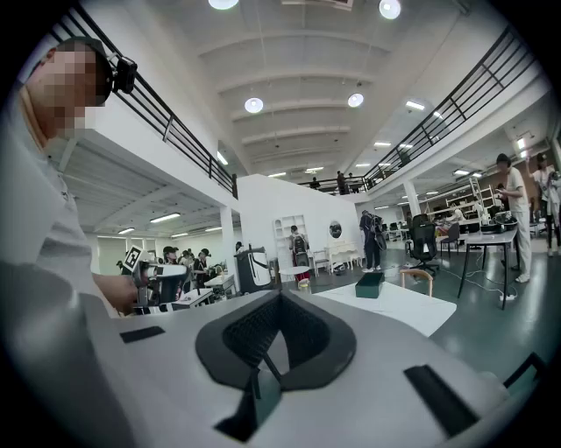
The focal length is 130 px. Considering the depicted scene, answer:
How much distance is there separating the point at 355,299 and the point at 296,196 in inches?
146.20

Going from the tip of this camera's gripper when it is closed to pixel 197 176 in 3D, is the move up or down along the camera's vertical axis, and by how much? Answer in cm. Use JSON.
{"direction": "up", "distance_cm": 100.3}

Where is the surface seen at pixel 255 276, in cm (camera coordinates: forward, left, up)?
(271.0, 52.8, -105.6)

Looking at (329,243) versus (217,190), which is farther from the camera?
(329,243)

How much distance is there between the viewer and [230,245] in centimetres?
323.2

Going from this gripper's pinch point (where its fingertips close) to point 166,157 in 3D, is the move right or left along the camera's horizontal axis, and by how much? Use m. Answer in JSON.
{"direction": "left", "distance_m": 1.577}

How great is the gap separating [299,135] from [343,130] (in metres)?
2.17

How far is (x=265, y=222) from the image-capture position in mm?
4069

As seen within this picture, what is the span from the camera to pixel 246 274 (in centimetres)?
272.4

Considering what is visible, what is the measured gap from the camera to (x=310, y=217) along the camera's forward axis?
13.199 feet

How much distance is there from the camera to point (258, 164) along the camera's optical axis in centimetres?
731.6

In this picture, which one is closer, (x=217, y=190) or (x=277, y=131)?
(x=217, y=190)

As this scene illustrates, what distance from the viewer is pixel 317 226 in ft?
13.11

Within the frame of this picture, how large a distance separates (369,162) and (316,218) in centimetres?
696.8

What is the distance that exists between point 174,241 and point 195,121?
656.1cm

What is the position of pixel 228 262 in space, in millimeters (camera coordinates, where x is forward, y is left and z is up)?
(3168, 1313, -917)

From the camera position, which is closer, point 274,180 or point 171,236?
point 274,180

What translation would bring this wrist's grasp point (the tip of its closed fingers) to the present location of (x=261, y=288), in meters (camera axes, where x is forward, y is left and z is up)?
(2.582, 0.392, -1.274)

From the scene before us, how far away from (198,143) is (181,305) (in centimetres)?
313.1

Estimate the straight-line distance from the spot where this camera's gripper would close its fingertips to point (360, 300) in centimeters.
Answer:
80.4

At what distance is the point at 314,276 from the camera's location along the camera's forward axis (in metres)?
3.53

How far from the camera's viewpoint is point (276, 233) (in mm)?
3971

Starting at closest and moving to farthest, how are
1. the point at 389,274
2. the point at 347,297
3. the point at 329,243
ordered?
the point at 347,297 → the point at 389,274 → the point at 329,243

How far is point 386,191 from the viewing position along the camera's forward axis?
4.21 meters

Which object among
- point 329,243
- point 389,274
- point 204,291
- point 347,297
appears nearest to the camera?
point 347,297

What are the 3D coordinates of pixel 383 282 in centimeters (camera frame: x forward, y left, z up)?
(71.5, -68.9, -37.0)

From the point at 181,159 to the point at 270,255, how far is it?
3.21 metres
